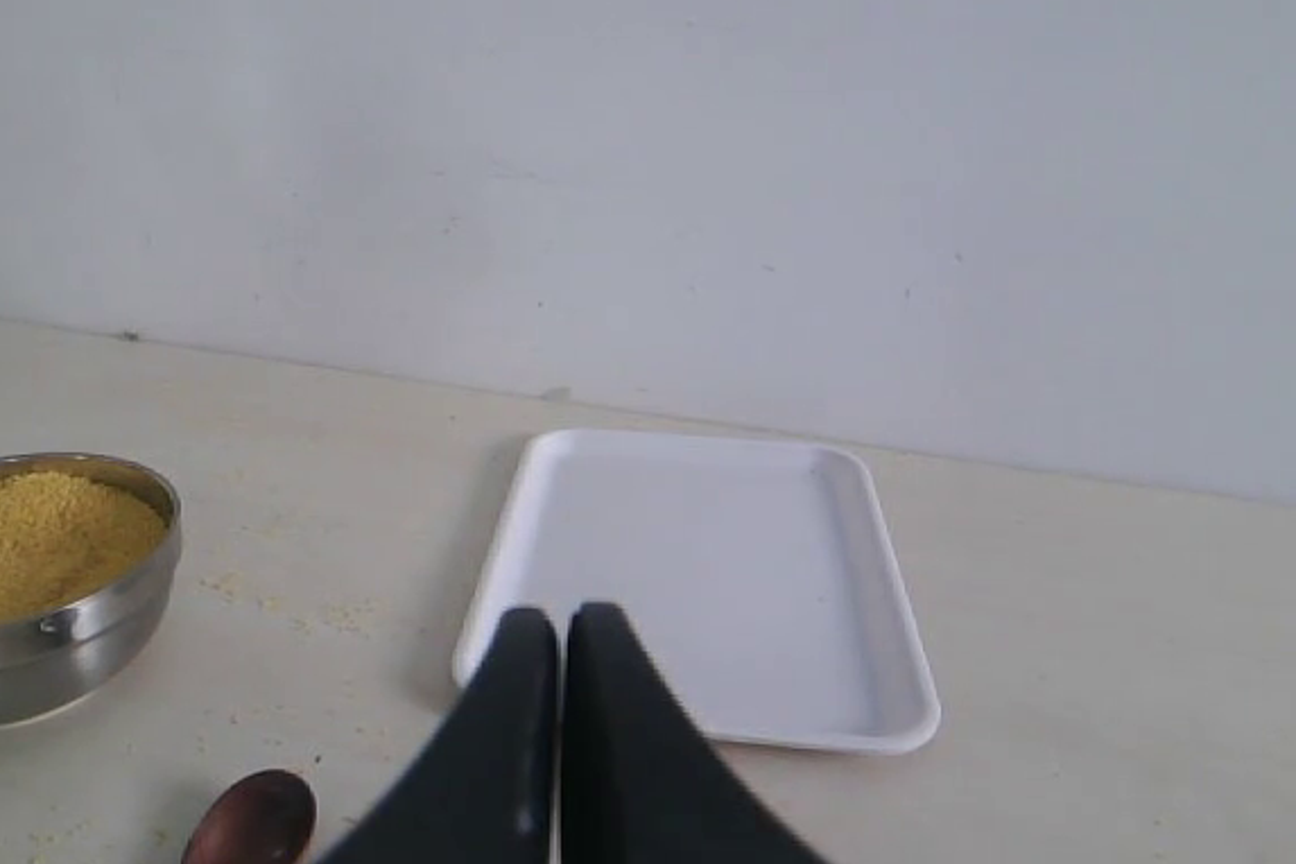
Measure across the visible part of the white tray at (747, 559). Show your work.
True size: about 19.7 cm
Edges: (488, 561), (908, 606)
Size in the image = sqrt((908 - 488)^2 + (606 - 561)^2) = 422 px
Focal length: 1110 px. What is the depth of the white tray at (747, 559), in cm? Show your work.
Distance = focal length * true size / size in the image = 1110 * 19.7 / 422 = 51.8 cm
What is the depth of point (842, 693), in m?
0.468
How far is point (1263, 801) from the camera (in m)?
0.417
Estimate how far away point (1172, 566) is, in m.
0.567
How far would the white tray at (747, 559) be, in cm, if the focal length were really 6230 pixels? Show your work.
Distance = focal length * true size / size in the image = 6230 * 19.7 / 422 = 290.8 cm
